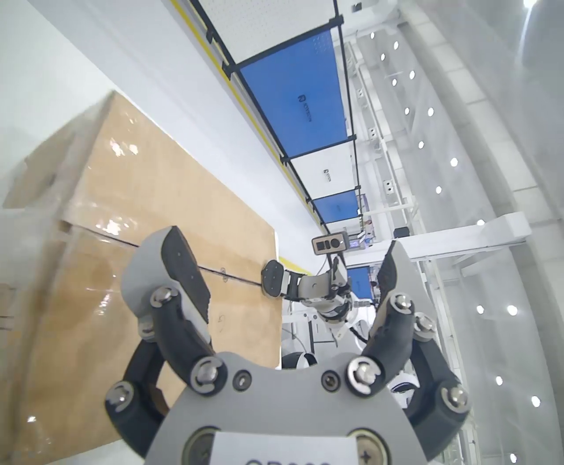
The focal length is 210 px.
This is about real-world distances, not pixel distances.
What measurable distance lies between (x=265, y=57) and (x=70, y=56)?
2267mm

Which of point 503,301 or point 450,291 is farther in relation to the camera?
point 450,291

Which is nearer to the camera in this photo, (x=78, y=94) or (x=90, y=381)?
(x=90, y=381)

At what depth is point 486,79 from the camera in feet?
12.881

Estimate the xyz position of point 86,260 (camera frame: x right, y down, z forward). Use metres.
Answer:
(-0.116, 0.016, 0.115)

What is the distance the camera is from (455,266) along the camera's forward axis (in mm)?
5812

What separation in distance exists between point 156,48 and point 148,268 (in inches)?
71.87

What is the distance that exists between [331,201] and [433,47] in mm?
4545

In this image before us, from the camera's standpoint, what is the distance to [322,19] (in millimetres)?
1710

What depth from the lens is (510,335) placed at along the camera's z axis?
415.9 centimetres

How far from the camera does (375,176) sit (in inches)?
236.24

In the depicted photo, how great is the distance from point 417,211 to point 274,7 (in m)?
5.701

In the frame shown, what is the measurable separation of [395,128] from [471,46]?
2.337m

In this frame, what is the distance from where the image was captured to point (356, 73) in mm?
5844

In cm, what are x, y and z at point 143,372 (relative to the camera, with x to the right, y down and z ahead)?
(-5.1, 5.0, 7.2)

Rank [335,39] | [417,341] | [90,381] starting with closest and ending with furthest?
1. [417,341]
2. [90,381]
3. [335,39]

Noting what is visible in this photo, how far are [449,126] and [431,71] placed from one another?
151.1 centimetres

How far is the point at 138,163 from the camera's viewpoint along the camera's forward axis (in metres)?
0.157

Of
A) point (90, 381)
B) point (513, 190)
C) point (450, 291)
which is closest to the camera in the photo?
point (90, 381)

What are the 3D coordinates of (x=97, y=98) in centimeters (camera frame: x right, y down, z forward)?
(-28.0, -19.9, 28.9)

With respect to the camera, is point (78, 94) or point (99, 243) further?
point (78, 94)

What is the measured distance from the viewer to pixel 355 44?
230.08 inches

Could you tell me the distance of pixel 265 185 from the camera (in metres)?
2.604
